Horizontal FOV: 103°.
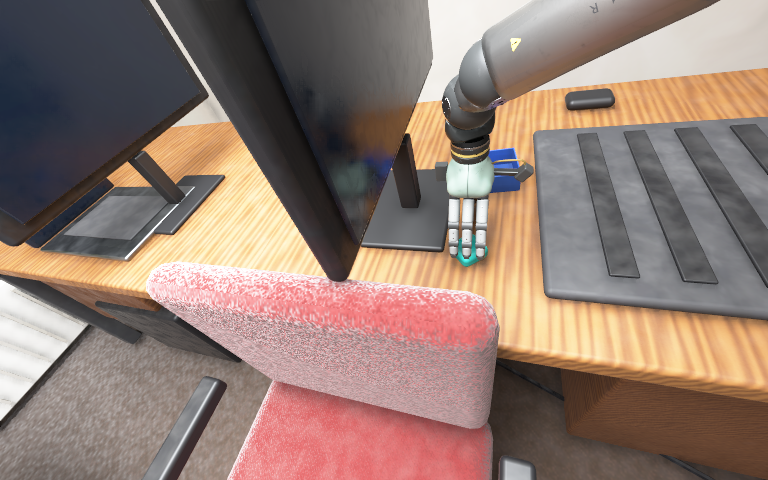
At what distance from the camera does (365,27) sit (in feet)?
1.18

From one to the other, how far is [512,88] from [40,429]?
7.444ft

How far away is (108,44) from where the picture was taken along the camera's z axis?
73.8 centimetres

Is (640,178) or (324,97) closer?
(324,97)

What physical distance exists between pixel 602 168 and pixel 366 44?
537 mm

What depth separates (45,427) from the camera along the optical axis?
1.41 meters

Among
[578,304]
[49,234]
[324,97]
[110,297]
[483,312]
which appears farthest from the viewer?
[110,297]

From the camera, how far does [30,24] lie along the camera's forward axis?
2.016 ft

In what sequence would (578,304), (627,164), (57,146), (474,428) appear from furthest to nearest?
(57,146) → (627,164) → (474,428) → (578,304)

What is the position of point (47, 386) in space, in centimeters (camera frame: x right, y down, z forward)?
(-171.0, 74.4, 156.0)

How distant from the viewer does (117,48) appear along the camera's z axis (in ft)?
2.48

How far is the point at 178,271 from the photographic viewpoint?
1.481 ft

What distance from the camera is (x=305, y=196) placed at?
28.2cm

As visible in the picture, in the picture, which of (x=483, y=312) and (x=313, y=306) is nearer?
(x=483, y=312)

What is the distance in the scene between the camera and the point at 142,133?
818 mm

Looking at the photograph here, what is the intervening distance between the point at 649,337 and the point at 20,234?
1.14 metres

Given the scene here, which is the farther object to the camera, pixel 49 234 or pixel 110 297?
pixel 110 297

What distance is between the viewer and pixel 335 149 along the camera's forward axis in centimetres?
30.8

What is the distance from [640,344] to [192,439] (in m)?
0.78

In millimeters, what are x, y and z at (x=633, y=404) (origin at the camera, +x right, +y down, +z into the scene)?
(543, 358, 668)

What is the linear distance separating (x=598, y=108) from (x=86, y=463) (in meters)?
2.22

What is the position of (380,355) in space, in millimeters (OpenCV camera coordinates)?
(-4, 145, 386)

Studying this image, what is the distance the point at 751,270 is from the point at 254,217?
3.140 feet
